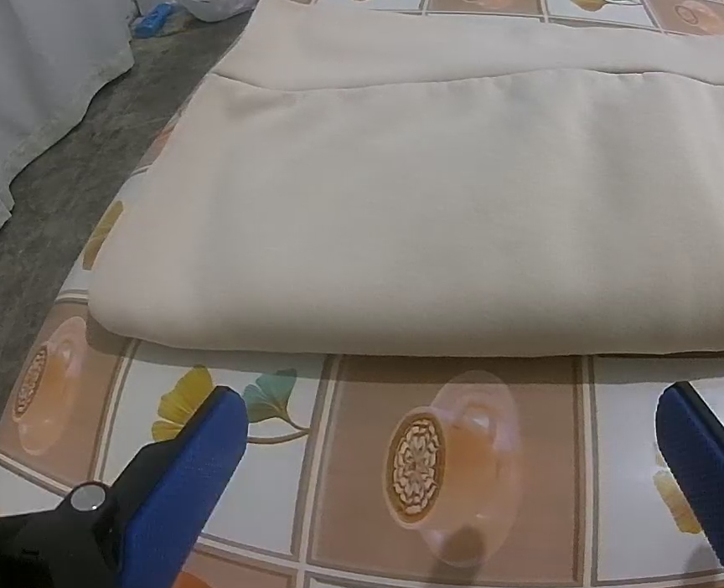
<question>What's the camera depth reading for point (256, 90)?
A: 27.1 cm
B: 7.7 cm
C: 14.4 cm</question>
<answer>A: 27.1 cm</answer>
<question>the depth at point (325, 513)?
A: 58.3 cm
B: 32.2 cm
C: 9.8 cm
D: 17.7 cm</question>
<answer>D: 17.7 cm</answer>
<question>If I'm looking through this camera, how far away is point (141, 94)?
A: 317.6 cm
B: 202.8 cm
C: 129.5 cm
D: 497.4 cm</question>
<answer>C: 129.5 cm</answer>
